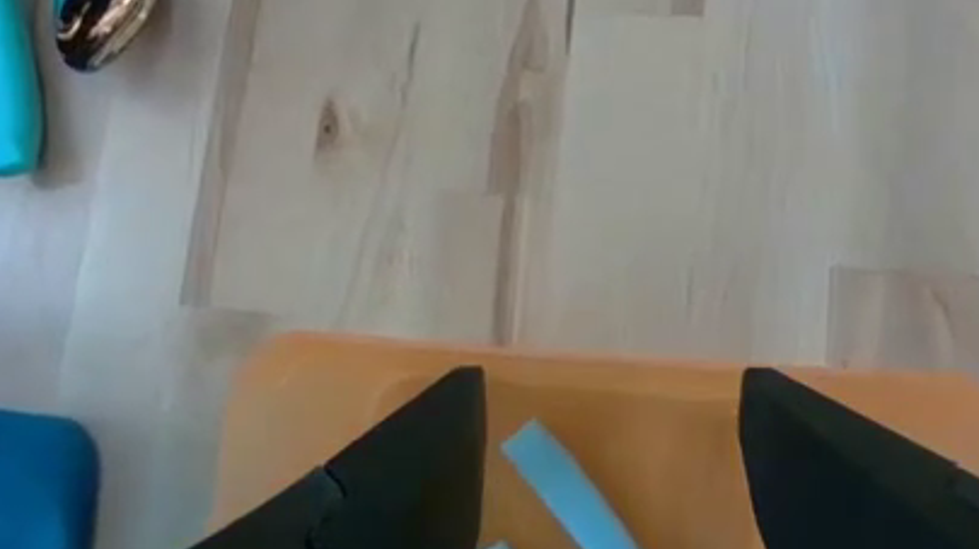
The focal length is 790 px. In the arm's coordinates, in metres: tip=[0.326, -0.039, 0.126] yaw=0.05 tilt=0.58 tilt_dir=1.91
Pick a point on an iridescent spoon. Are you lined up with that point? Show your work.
Iridescent spoon: at (109, 1)
Spot straight below the gripper: (659, 417)
Gap right in the image ≈ -0.195 m
Gap up in the image ≈ 0.151 m
Image right, in the arm's axes = (cos(yaw), sin(yaw)) = (cos(0.05), sin(0.05)) = (0.999, 0.050)
Image up, in the arm's axes = (-sin(yaw), cos(yaw)) = (-0.050, 0.999)
Move = gap right × image right + gap up × image up = -0.195 × (0.999, 0.050) + 0.151 × (-0.050, 0.999) = (-0.202, 0.141) m
New position = tip + move = (0.326, -0.039) + (-0.202, 0.141) = (0.124, 0.102) m
Distance to move = √((-0.202)² + 0.141²) = 0.246 m
Lined up (within 0.02 m)? 0.246 ≥ 0.02, so no
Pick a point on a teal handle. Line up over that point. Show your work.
Teal handle: at (8, 61)
Spot straight below the gripper: (659, 417)
Gap right in the image ≈ -0.242 m
Gap up in the image ≈ 0.133 m
Image right, in the arm's axes = (cos(yaw), sin(yaw)) = (cos(0.05), sin(0.05)) = (0.999, 0.050)
Image up, in the arm's axes = (-sin(yaw), cos(yaw)) = (-0.050, 0.999)
Move = gap right × image right + gap up × image up = -0.242 × (0.999, 0.050) + 0.133 × (-0.050, 0.999) = (-0.248, 0.121) m
New position = tip + move = (0.326, -0.039) + (-0.248, 0.121) = (0.078, 0.082) m
Distance to move = √((-0.248)² + 0.121²) = 0.276 m
Lined up before the move (within 0.02 m)? 0.276 ≥ 0.02, so no
